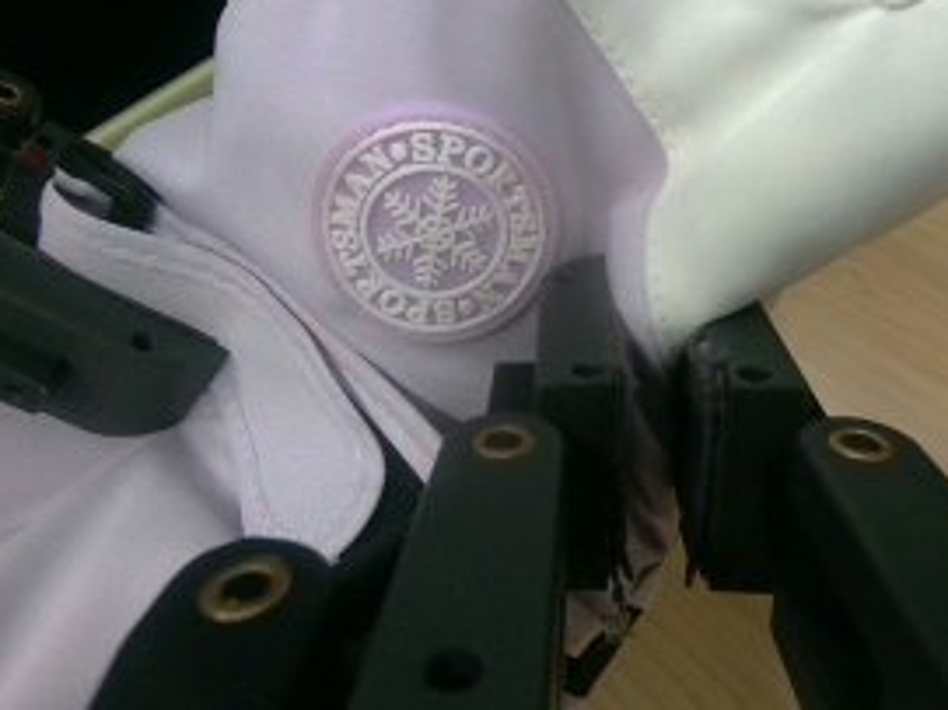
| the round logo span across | 3 centimeters |
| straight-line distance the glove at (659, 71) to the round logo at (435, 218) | 3 centimeters |
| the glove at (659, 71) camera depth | 9 centimeters |
